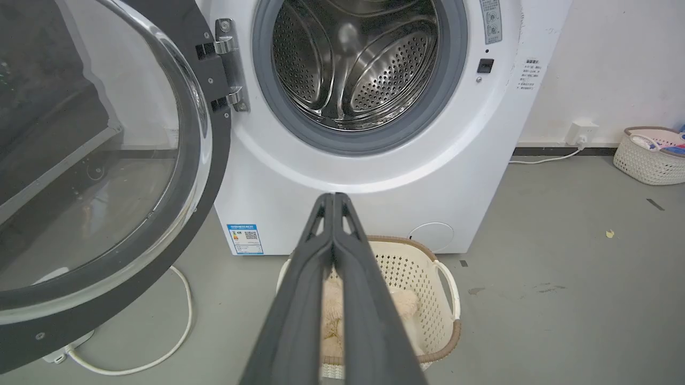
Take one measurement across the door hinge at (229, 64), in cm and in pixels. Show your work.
Actual size: about 13.9 cm
Edges: (221, 19), (238, 111)
Size in pixels = sqrt((238 - 221)^2 + (111 - 19)^2) = 94 px
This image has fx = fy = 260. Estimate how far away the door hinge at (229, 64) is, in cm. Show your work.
Distance = focal length * actual size / size in pixels = 260 * 13.9 / 94 = 38.4 cm
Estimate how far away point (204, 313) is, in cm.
57.9
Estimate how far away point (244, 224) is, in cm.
59.7
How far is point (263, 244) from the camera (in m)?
0.64
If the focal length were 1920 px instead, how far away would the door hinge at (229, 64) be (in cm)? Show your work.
Distance = focal length * actual size / size in pixels = 1920 * 13.9 / 94 = 283.9 cm
